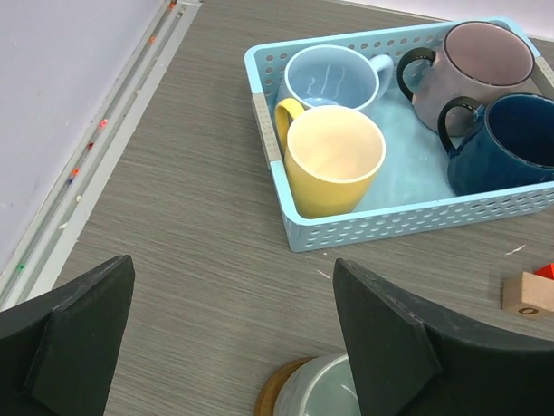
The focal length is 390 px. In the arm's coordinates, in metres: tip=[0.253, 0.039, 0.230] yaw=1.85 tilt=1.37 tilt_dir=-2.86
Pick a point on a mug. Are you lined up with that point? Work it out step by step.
Mug: pixel (482, 61)
Going straight down, the gripper lands at: (237, 359)
Offset right in the picture ≈ 0.247 m
Offset up in the picture ≈ 0.267 m
Picture right, in the arm's axes = (cos(yaw), sin(yaw)) = (cos(1.85), sin(1.85)) = (-0.276, 0.961)
Picture up, in the arm's axes = (-sin(yaw), cos(yaw)) = (-0.961, -0.276)
Move = offset right · picture right + offset up · picture up = 0.247 · (-0.276, 0.961) + 0.267 · (-0.961, -0.276) = (-0.325, 0.164) m
Goal = tip + move = (0.253, 0.039) + (-0.325, 0.164) = (-0.072, 0.203) m
Distance to move = √((-0.325)² + 0.164²) = 0.364 m
Lined up (within 0.02 m)? 0.364 ≥ 0.02, so no
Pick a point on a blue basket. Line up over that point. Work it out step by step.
Blue basket: pixel (397, 217)
Going straight down, the gripper lands at: (237, 359)
Offset right in the picture ≈ 0.136 m
Offset up in the picture ≈ 0.103 m
Picture right, in the arm's axes = (cos(yaw), sin(yaw)) = (cos(1.85), sin(1.85)) = (-0.276, 0.961)
Picture up, in the arm's axes = (-sin(yaw), cos(yaw)) = (-0.961, -0.276)
Move = offset right · picture right + offset up · picture up = 0.136 · (-0.276, 0.961) + 0.103 · (-0.961, -0.276) = (-0.137, 0.102) m
Goal = tip + move = (0.253, 0.039) + (-0.137, 0.102) = (0.116, 0.141) m
Distance to move = √((-0.137)² + 0.102²) = 0.171 m
Lined up before moving (within 0.02 m)? 0.171 ≥ 0.02, so no
